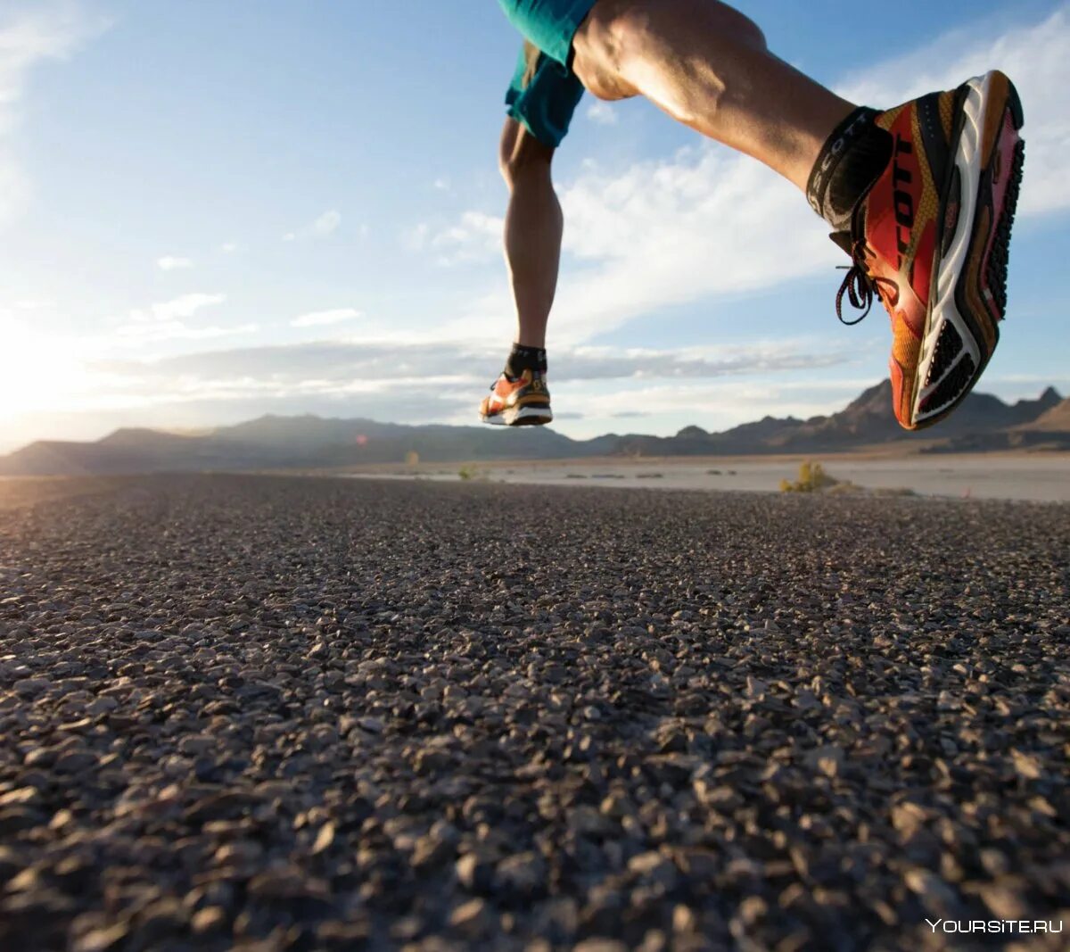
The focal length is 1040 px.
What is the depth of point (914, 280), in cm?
82.3
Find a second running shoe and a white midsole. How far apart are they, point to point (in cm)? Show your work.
Second running shoe: pixel (942, 239), depth ≈ 79.5 cm
White midsole: pixel (958, 250), depth ≈ 79.1 cm
Offset in the image plane ≈ 1.4 cm
Depth offset = 79.5 - 79.1 = 0.4 cm
Distance = sqrt(offset in the image plane^2 + depth offset^2) = sqrt(1.4^2 + 0.4^2) = 1.5 cm
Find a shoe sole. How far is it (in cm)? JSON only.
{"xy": [972, 247], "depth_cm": 78.8}
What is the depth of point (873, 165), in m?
0.802
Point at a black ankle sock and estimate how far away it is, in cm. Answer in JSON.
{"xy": [849, 167], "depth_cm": 80.1}
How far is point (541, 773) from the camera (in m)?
0.546
